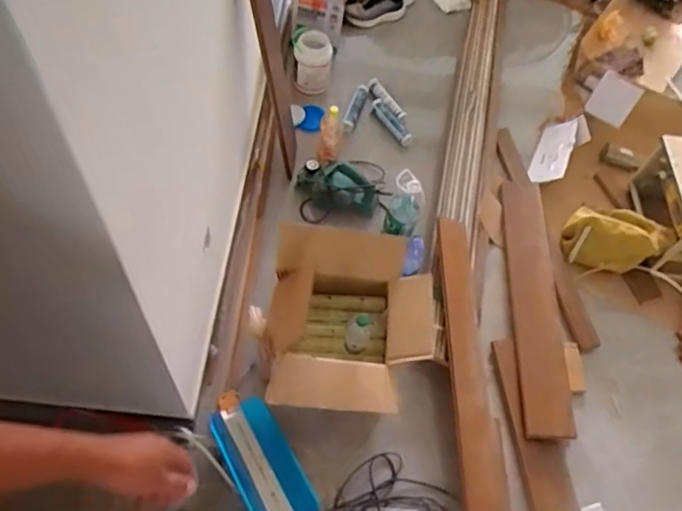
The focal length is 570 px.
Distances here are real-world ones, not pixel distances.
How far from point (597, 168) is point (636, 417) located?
0.885 metres

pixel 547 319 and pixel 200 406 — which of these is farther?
pixel 547 319

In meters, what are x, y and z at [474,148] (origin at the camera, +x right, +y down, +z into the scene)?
(0.457, -0.367, 1.965)

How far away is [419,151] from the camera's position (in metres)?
2.077

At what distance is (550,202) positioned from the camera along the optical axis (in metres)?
2.119

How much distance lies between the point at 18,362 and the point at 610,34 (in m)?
2.298

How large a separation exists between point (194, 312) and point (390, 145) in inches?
39.53

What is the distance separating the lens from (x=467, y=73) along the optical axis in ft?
6.796

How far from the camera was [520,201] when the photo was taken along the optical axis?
1932 mm

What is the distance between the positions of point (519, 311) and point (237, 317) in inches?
33.36

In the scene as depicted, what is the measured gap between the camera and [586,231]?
5.841 feet

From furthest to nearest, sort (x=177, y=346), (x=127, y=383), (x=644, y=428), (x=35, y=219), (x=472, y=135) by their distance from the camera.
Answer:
1. (x=472, y=135)
2. (x=644, y=428)
3. (x=177, y=346)
4. (x=127, y=383)
5. (x=35, y=219)

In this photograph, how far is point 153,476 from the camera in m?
0.635

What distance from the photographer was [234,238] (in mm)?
1826

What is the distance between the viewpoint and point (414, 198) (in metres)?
1.635

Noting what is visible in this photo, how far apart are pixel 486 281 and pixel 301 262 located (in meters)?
0.594

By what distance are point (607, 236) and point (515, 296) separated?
33.8 cm

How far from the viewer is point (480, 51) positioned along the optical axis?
6.756ft

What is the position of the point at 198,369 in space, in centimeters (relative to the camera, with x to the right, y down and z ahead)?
(-38.2, 30.8, 154.2)

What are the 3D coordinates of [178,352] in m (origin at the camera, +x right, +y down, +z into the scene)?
(-0.415, 0.247, 1.463)

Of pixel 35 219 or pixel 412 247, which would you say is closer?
pixel 35 219

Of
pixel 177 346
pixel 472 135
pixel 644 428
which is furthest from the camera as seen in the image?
pixel 472 135

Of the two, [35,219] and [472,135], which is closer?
[35,219]
